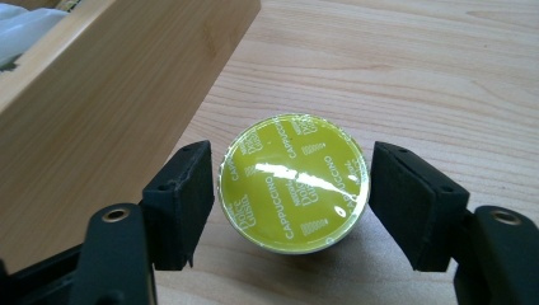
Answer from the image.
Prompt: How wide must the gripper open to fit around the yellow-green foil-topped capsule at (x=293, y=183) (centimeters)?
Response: Something like 4.8 cm.

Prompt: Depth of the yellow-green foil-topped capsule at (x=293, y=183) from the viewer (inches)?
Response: It's about 3.7 in away.

